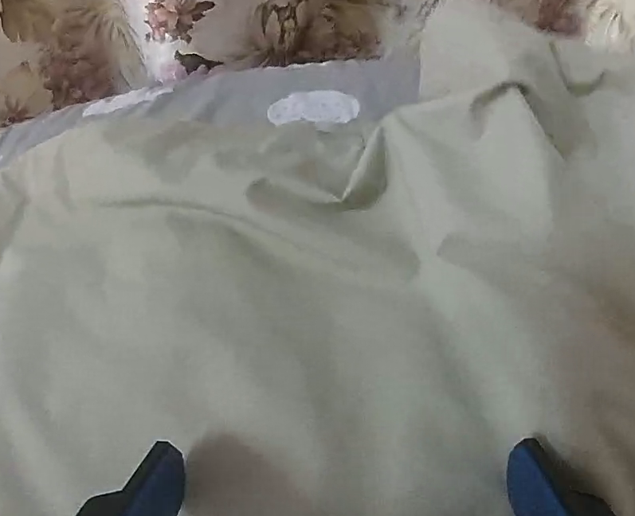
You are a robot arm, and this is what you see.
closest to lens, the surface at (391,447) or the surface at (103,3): the surface at (391,447)
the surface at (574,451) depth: 10 cm
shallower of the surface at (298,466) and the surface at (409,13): the surface at (298,466)
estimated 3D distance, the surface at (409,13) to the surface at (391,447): 44 cm
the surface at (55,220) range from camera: 20 cm
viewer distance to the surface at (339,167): 19 cm
